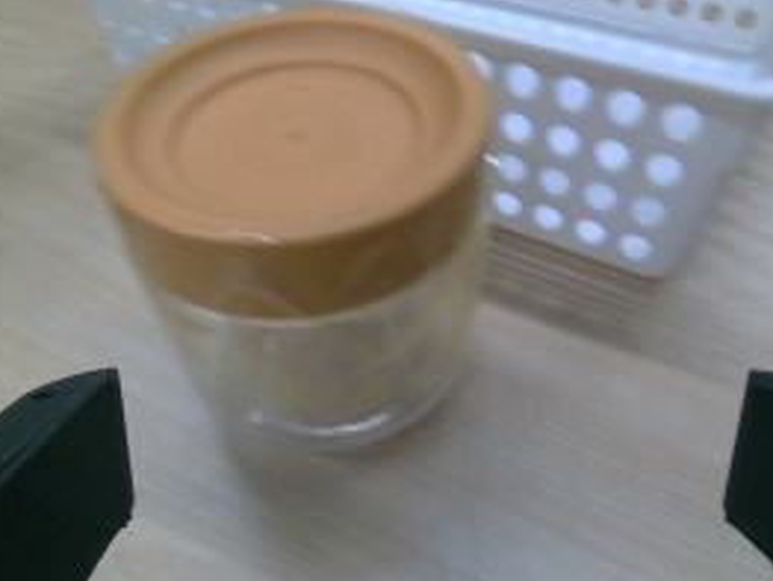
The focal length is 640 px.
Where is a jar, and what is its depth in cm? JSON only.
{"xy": [293, 137], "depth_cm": 13.2}
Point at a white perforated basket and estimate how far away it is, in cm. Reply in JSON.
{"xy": [641, 81], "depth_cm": 15.4}
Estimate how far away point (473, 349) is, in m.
0.195
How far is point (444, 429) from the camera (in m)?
0.179
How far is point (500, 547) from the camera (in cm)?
15.8
